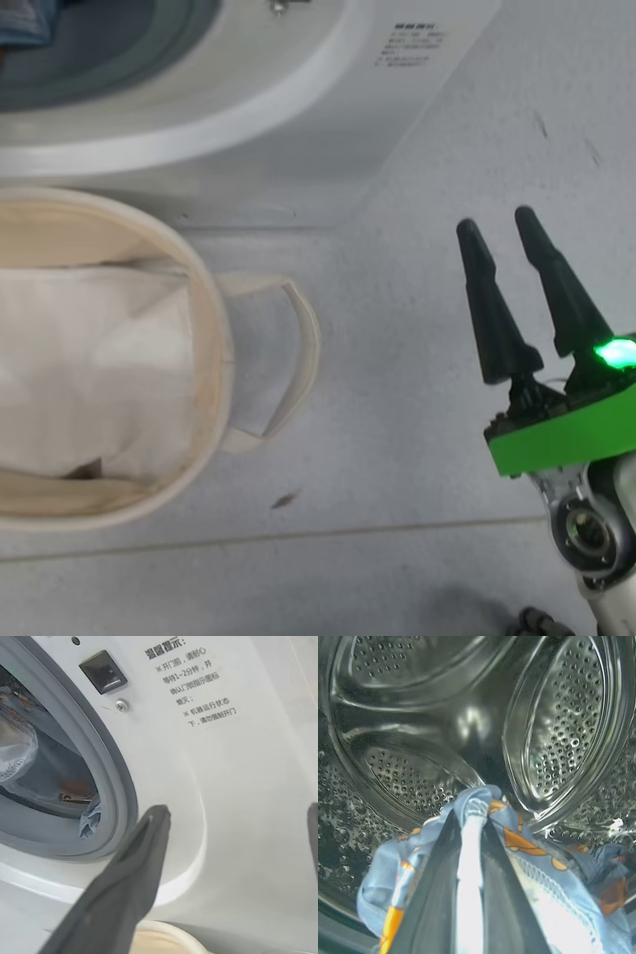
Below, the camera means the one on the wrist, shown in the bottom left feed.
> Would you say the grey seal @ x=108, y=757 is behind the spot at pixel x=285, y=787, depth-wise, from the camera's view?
Yes.
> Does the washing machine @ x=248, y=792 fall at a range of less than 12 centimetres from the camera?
No.
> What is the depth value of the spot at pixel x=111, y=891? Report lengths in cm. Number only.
8
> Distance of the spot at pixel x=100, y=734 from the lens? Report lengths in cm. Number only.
26
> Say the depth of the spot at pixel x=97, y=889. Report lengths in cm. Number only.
8
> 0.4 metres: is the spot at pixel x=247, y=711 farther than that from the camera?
No.
